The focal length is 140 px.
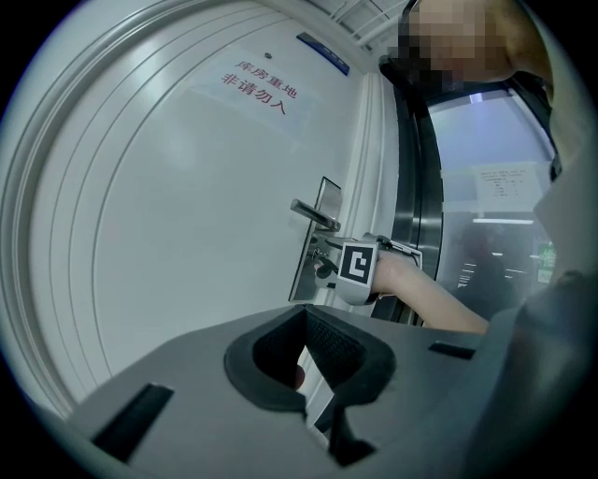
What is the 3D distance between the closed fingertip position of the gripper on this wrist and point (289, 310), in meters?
0.022

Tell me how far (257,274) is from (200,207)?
0.567 feet

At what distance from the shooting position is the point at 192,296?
21.8cm

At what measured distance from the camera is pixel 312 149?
13.25 inches

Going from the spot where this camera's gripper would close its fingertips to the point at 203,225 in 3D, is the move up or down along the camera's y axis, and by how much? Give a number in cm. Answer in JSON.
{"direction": "up", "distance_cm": 7.6}

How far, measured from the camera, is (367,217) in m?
0.392

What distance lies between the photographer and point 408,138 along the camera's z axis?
0.541 meters

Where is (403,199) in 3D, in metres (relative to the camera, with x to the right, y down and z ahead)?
(0.448, -0.169, 0.523)

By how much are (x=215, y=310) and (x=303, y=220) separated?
275mm

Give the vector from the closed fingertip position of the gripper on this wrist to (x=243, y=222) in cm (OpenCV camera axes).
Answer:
(-12.0, -8.6, 15.6)

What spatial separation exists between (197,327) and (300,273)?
25.7cm

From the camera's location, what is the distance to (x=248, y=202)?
0.267 metres

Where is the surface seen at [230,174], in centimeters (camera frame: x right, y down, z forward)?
(-13.6, -12.5, 24.5)

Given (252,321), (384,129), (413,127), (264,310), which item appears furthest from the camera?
(413,127)

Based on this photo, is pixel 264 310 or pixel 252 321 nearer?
pixel 252 321

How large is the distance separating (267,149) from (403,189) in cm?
59.0

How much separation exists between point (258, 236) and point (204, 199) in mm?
126

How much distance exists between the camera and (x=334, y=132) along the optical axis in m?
0.372

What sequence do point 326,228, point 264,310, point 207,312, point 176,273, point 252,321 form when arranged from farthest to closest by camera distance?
point 326,228
point 264,310
point 207,312
point 176,273
point 252,321

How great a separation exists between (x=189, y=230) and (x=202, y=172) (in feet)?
0.360

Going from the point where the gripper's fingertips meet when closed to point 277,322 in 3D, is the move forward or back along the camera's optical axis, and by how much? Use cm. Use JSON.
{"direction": "back", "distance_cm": 3.1}

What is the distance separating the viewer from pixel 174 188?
194mm

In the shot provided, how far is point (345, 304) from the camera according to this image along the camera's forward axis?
36.7 cm

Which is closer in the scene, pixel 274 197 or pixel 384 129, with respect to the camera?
pixel 274 197

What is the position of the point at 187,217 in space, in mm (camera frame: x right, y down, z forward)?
(-201, -38, 211)

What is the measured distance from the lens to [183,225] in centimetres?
20.9
